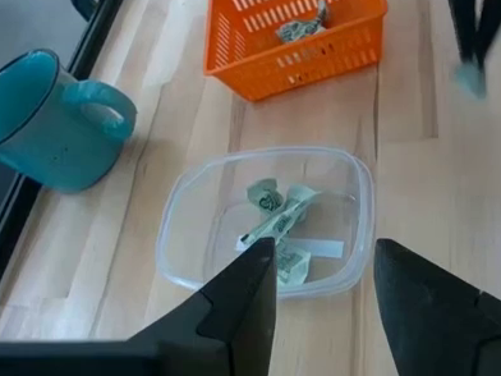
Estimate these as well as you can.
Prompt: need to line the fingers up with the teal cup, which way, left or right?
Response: left

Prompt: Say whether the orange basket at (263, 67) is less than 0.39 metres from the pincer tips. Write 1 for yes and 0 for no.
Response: 1

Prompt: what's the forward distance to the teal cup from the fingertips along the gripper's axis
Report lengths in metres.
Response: 0.246

